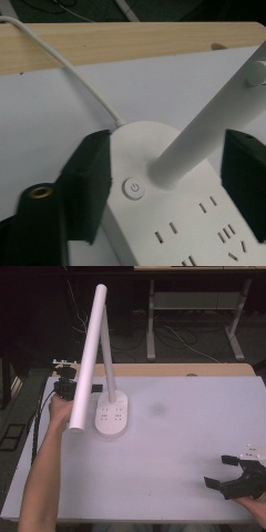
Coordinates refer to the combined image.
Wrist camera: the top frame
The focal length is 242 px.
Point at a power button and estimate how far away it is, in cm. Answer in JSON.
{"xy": [132, 188], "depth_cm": 16.6}
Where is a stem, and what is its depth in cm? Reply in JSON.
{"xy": [221, 127], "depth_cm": 11.5}
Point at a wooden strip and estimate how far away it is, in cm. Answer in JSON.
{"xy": [78, 46], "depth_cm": 30.1}
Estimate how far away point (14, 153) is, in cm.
18.3
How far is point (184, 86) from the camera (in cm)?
30.3
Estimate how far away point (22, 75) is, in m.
0.22
